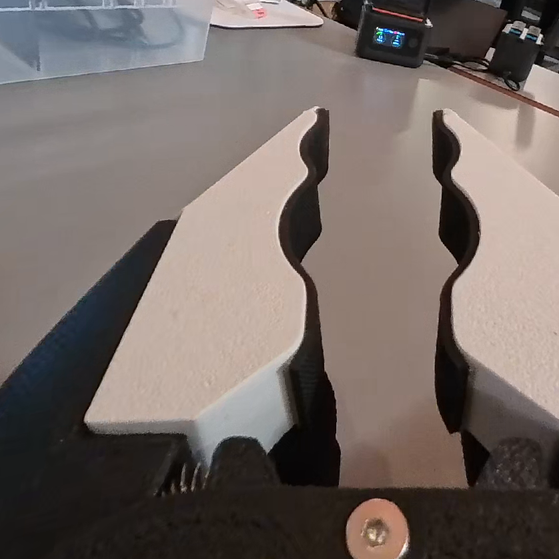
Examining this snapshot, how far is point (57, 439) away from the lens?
74 millimetres

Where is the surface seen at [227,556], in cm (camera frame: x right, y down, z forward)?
(-0.4, 2.4, 5.7)

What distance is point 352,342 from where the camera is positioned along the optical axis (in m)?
0.235

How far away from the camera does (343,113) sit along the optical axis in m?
0.416

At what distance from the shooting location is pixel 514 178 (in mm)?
97

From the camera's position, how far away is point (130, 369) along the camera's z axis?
0.079 meters

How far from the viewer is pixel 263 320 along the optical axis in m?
0.081

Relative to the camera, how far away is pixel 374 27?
0.514 metres

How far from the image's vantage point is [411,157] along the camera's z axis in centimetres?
37.2

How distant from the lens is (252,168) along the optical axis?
0.109 meters
